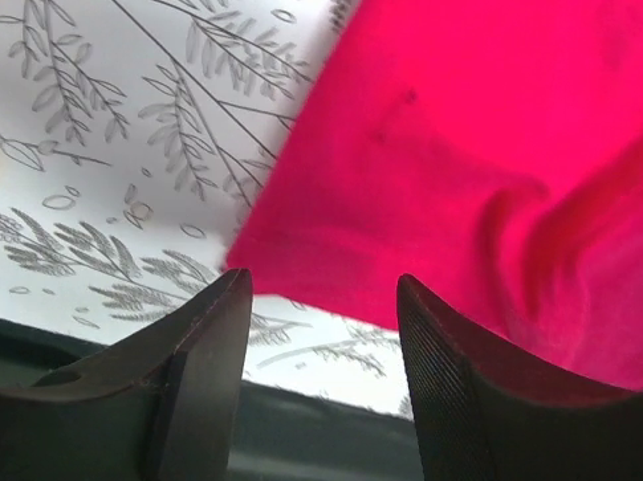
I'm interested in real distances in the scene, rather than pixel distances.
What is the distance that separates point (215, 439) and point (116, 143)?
83 millimetres

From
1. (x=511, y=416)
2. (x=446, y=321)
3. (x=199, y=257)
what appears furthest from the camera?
(x=199, y=257)

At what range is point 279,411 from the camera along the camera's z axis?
225 millimetres

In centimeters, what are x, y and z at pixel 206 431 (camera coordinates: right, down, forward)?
(-2.2, 3.6, 10.0)

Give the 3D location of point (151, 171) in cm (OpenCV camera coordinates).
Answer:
(-4.9, -2.0, 14.9)

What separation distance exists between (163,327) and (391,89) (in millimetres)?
83

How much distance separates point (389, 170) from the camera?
152 mm

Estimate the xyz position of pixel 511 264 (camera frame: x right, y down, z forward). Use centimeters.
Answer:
(6.4, 0.8, 17.5)

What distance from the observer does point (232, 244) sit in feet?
0.55

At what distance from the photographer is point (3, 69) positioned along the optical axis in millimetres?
128

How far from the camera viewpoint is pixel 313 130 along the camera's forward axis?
0.14 metres

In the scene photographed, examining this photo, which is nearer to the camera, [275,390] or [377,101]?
[377,101]

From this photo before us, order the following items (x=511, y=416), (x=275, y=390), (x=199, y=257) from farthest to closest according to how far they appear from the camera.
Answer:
(x=275, y=390), (x=199, y=257), (x=511, y=416)

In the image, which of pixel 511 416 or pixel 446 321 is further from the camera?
pixel 446 321

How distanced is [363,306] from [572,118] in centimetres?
9.1

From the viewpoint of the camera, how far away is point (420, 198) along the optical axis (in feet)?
0.52

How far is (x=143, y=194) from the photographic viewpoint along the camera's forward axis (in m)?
0.15

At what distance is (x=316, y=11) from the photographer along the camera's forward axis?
0.13m

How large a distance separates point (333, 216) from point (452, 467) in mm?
90

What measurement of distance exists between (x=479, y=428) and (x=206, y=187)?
4.27 inches

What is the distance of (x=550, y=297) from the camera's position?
0.18 metres

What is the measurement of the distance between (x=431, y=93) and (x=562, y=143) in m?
0.04

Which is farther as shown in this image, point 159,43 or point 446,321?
point 159,43
